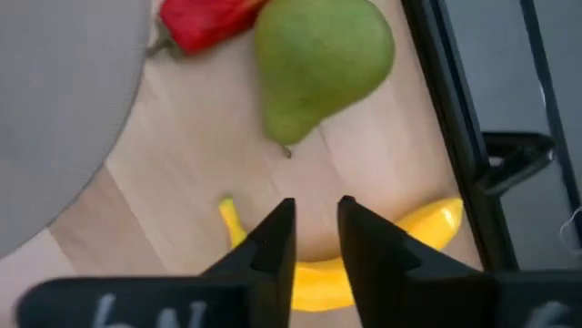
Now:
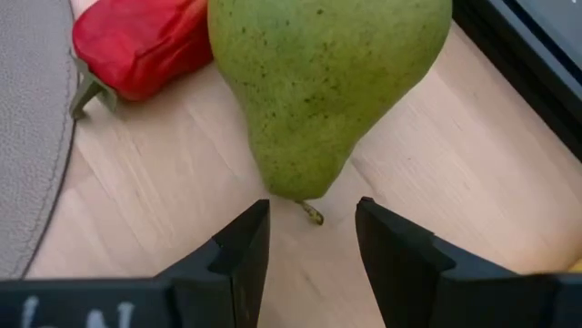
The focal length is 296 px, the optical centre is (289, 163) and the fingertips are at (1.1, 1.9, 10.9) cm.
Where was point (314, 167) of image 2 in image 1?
[295, 130]
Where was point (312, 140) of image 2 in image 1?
[298, 117]
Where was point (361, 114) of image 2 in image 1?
[329, 110]
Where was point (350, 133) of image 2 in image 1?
[320, 117]
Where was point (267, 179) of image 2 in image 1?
[267, 130]
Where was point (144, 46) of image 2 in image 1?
[207, 27]
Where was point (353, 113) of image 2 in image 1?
[323, 111]
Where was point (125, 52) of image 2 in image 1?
[195, 28]
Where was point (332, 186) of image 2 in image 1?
[302, 140]
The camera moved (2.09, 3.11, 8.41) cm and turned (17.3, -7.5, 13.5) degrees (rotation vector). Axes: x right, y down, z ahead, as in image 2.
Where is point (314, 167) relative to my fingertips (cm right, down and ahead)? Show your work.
Match in image 1: (295, 130)
Lens distortion: small
Without the rotation = (295, 130) rotated by (-17.3, 7.5, -13.5) degrees = (337, 214)
Shift in y = 214 - 167 = 47 px
Pixels from centre = 214 - 163 = 51 px
Depth = (focal length * move down - pixels from centre * move ahead) / shift = (296 * 3.11 - 51 * 8.41) / 47 = (920.56 - 428.91) / 47 = 491.65 / 47 = 10.5 cm
Right of the camera = (x - centre x) * depth / focal length = (314 - 289) * 10.5 / 296 = 0.9 cm
Down from the camera = (y - centre y) * depth / focal length = (167 - 163) * 10.5 / 296 = 0.1 cm
Offset = (right, down, depth) - fingertips = (0.9, 0.1, 10.5) - (1.1, 1.9, 10.9) = (-0.2, -1.8, -0.4) cm
Between the fingers? maybe
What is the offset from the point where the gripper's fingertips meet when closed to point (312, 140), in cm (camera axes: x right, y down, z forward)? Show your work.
Match in image 1: (298, 117)
Lens distortion: small
Without the rotation = (298, 117) rotated by (-17.3, 7.5, -13.5) degrees = (337, 201)
Shift in y = 201 - 140 = 61 px
Pixels from centre = 201 - 163 = 38 px
Depth = (focal length * move down - pixels from centre * move ahead) / shift = (296 * 3.11 - 38 * 8.41) / 61 = (920.56 - 319.58) / 61 = 600.98 / 61 = 9.9 cm
Right of the camera = (x - centre x) * depth / focal length = (312 - 289) * 9.9 / 296 = 0.8 cm
Down from the camera = (y - centre y) * depth / focal length = (140 - 163) * 9.9 / 296 = -0.8 cm
Offset = (right, down, depth) - fingertips = (0.8, -0.8, 9.9) - (1.1, 1.9, 10.9) = (-0.3, -2.7, -1.0) cm
Between the fingers? no
